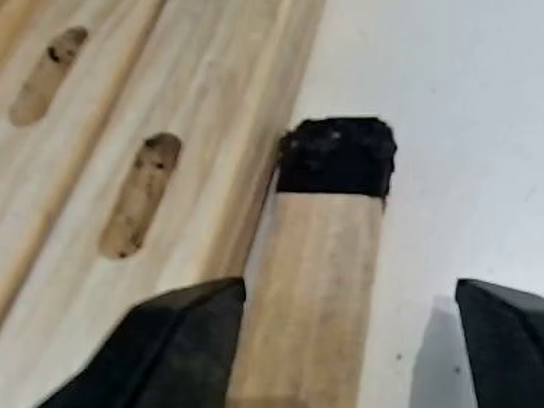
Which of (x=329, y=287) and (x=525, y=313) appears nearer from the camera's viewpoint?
(x=525, y=313)

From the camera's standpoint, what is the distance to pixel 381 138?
0.12 metres

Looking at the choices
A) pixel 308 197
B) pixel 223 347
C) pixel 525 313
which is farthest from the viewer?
pixel 308 197

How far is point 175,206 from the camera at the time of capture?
0.373 ft

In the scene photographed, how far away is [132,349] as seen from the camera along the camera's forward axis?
0.07m

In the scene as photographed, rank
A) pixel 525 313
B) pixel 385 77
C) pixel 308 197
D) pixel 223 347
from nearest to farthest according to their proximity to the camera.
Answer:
pixel 525 313, pixel 223 347, pixel 308 197, pixel 385 77

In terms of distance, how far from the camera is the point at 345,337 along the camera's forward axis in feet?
0.31

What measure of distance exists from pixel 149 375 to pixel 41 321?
0.06 meters

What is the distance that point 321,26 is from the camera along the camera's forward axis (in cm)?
16.7

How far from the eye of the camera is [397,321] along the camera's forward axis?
0.11m

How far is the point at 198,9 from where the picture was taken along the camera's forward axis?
14.5cm

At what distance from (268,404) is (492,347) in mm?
47

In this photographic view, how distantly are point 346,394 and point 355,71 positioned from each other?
0.357ft

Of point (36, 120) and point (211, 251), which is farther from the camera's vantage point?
point (36, 120)

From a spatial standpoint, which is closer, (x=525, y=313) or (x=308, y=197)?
(x=525, y=313)

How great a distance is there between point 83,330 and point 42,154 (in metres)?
0.05

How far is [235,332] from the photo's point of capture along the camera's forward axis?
0.310 ft

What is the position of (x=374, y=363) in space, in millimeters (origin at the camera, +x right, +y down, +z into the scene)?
(25, 39, 102)

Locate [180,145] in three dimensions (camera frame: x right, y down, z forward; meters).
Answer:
(-0.023, -0.015, 0.123)

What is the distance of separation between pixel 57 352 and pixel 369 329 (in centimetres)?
7.2

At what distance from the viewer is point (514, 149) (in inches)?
4.86

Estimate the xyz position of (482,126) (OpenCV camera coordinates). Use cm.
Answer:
(6.4, -2.4, 13.2)

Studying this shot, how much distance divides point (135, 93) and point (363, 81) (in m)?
0.07
